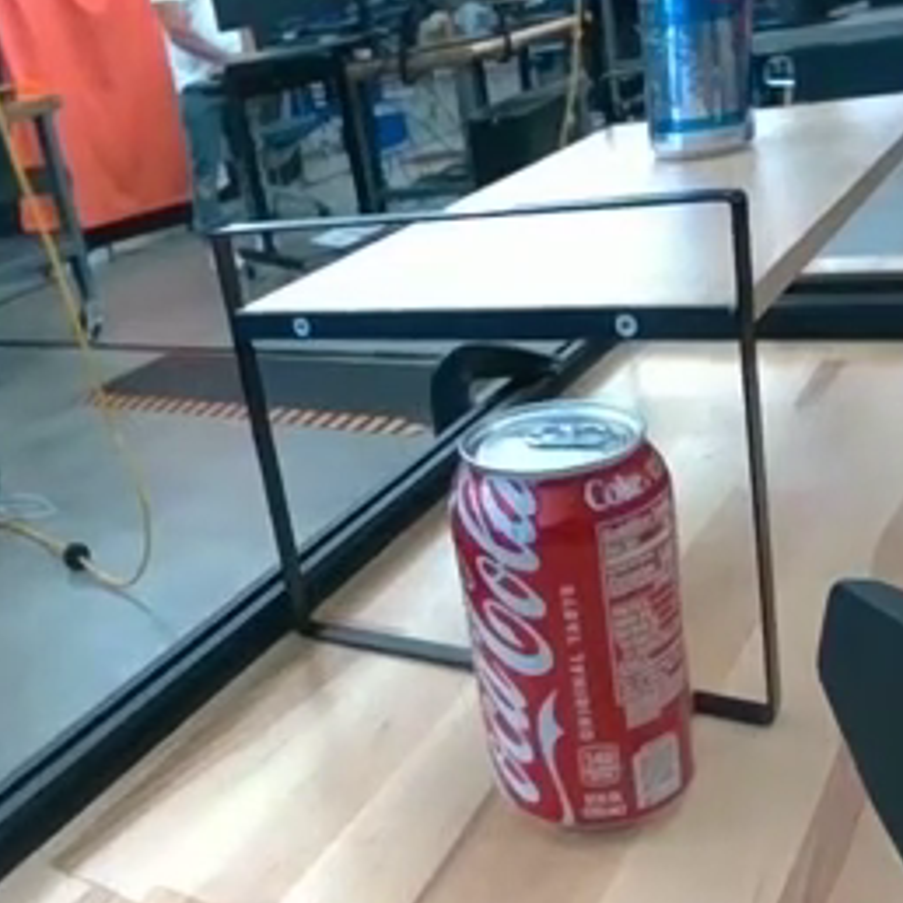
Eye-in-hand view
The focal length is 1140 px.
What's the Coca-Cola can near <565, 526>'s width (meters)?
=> 0.061
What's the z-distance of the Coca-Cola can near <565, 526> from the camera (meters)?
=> 0.310
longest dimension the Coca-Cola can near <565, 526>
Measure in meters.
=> 0.127
